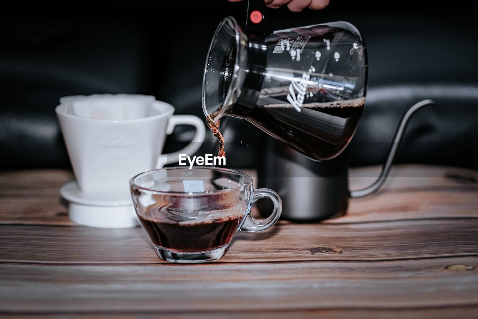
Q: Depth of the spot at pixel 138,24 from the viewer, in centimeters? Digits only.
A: 77.2
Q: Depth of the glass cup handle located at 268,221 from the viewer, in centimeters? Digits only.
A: 50.5
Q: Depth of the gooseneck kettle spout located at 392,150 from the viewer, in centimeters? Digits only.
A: 62.9
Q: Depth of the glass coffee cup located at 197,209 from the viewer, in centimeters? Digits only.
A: 48.7
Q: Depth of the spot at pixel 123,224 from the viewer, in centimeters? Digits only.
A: 55.0
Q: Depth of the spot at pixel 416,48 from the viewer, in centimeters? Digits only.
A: 78.1
